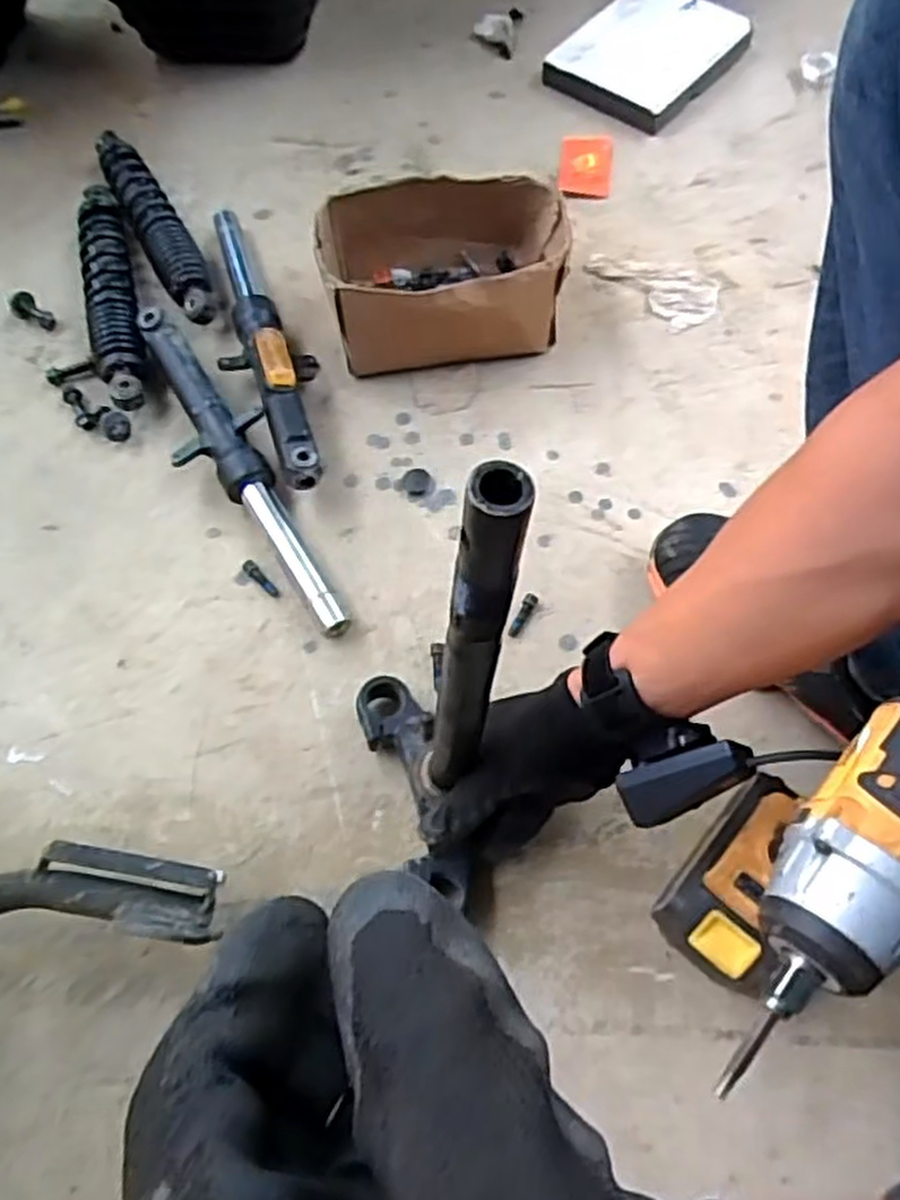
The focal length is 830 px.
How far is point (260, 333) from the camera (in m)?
0.725
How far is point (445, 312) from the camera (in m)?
0.704
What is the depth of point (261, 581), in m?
0.669
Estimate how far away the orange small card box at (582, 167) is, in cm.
86.8
